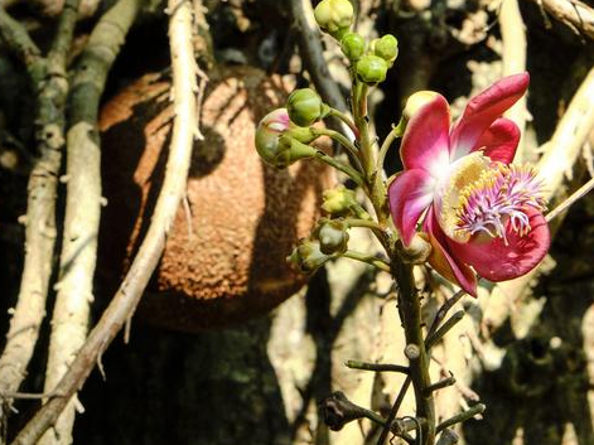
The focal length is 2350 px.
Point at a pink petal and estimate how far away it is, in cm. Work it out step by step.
Pixel: (508, 251)
Edges: (469, 265), (550, 237)
Span in pixels = √((550 − 469)² + (265 − 237)²) = 86 px
Actual span ≈ 3.7 cm
Distance = focal length × actual span / span in pixels = 2350 × 3.7 / 86 = 101.1 cm
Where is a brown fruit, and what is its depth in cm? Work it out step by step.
Pixel: (215, 206)
Edges: (167, 76), (233, 320)
Span in pixels = √((233 − 167)² + (320 − 76)²) = 253 px
Actual span ≈ 13.5 cm
Distance = focal length × actual span / span in pixels = 2350 × 13.5 / 253 = 125.4 cm
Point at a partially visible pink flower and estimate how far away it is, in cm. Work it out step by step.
Pixel: (471, 189)
Edges: (444, 98), (488, 280)
Span in pixels = √((488 − 444)² + (280 − 98)²) = 187 px
Actual span ≈ 7.9 cm
Distance = focal length × actual span / span in pixels = 2350 × 7.9 / 187 = 99.3 cm
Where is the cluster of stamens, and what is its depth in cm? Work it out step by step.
Pixel: (489, 198)
Edges: (443, 207), (540, 190)
Span in pixels = √((540 − 443)² + (207 − 190)²) = 98 px
Actual span ≈ 4.2 cm
Distance = focal length × actual span / span in pixels = 2350 × 4.2 / 98 = 100.7 cm
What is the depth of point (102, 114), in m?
1.318
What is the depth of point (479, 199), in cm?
98.9
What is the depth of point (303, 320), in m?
1.387
